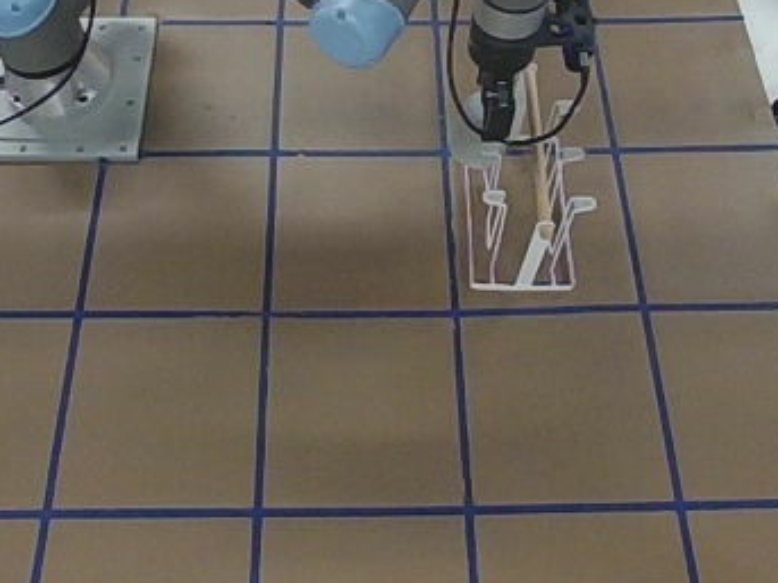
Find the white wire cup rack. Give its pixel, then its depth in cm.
(518, 214), 113.1 cm
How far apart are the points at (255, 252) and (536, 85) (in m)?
0.421
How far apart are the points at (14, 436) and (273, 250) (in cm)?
38.1
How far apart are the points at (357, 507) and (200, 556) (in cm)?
18.1
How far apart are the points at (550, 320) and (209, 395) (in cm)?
43.2
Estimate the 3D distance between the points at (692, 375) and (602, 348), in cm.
11.1
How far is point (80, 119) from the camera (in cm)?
119.0
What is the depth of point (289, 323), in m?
1.058
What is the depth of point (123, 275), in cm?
109.2
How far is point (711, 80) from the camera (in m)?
1.237
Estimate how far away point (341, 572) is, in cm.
91.4
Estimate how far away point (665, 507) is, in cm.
94.7
